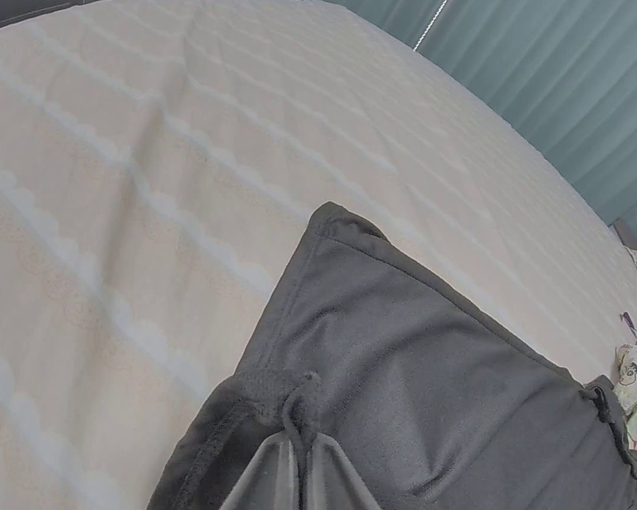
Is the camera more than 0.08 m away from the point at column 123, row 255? Yes
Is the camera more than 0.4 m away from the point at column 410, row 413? No
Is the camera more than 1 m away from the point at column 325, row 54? No
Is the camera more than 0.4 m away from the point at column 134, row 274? No
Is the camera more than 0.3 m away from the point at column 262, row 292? No
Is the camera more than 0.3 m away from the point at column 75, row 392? No
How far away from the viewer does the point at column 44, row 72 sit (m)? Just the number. 0.232
